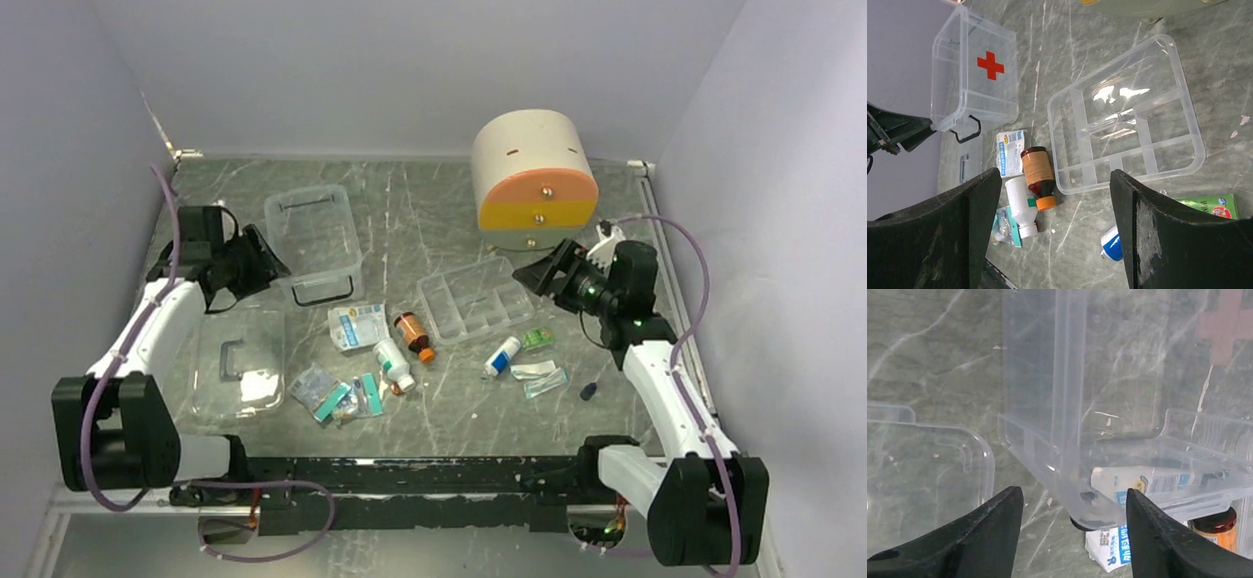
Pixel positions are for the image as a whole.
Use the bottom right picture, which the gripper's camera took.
[request] Using depth, how far is the red cross at pixel (x=1230, y=322) from the point at (x=937, y=385)? Give it in cm. Tell me briefly.
[reply] My estimate is 27.4 centimetres.
[request] The point at (x=1156, y=342) and the point at (x=937, y=385): which one is nearer to the camera? Tell me briefly.
[reply] The point at (x=937, y=385) is in front.
[request] What is the distance between the camera and the red cross at pixel (x=1230, y=322)? Give it in cm. Tell me briefly.
[reply] Close to 32.3 centimetres.
